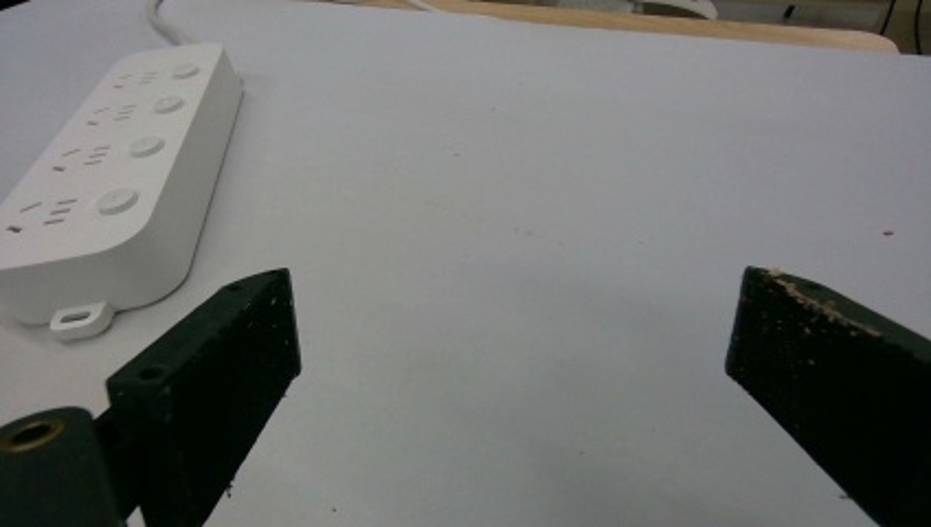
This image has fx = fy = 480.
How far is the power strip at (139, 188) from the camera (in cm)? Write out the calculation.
True size ≈ 7.7 cm
Edge pixels: (41, 158), (206, 210)
Size in pixels = √((206 - 41)² + (210 - 158)²) = 173 px
Distance from the camera = focal length · true size / size in pixels = 480 · 7.7 / 173 = 21.4 cm
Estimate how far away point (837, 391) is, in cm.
7.1
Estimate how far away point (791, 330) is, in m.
0.08
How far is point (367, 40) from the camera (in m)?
0.39
